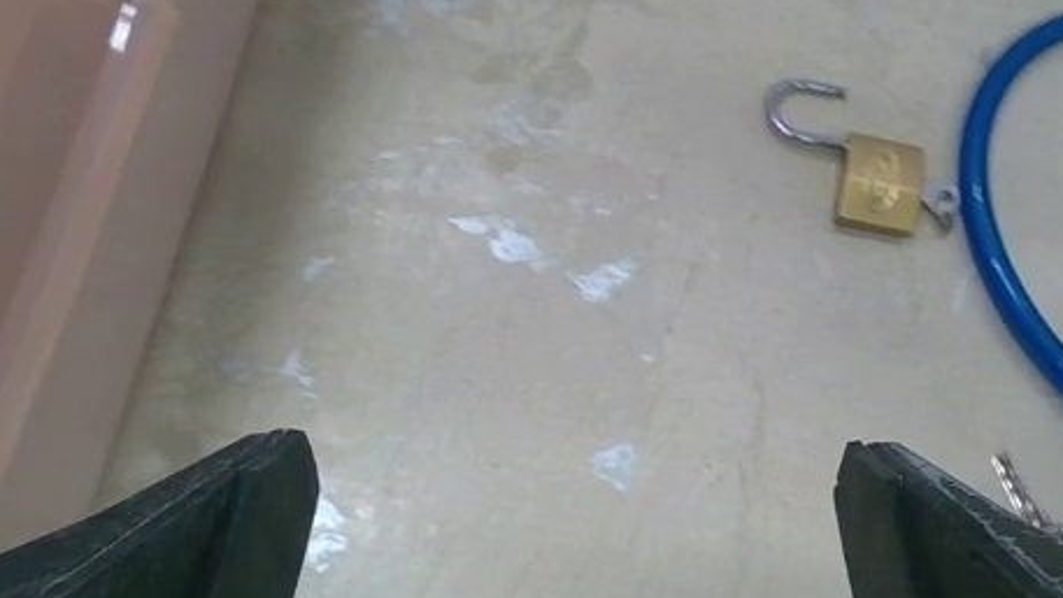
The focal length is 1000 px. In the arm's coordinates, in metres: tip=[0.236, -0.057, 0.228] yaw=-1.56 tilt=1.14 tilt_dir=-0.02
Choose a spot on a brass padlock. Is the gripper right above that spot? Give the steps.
Brass padlock: at (882, 175)
Where the gripper would land: (555, 542)
Error right in the picture ≈ 0.125 m
Error up in the picture ≈ 0.140 m
Picture right, in the arm's axes = (cos(yaw), sin(yaw)) = (cos(-1.56), sin(-1.56)) = (0.011, -1.000)
Picture up, in the arm's axes = (-sin(yaw), cos(yaw)) = (1.000, 0.011)
Move = error right * picture right + error up * picture up = 0.125 * (0.011, -1.000) + 0.140 * (1.000, 0.011) = (0.141, -0.123) m
New position = tip + move = (0.236, -0.057) + (0.141, -0.123) = (0.377, -0.180) m
Distance to move = sqrt(0.141^2 + (-0.123)^2) = 0.187 m
Lined up (within 0.02 m)? 0.187 >= 0.02, so no
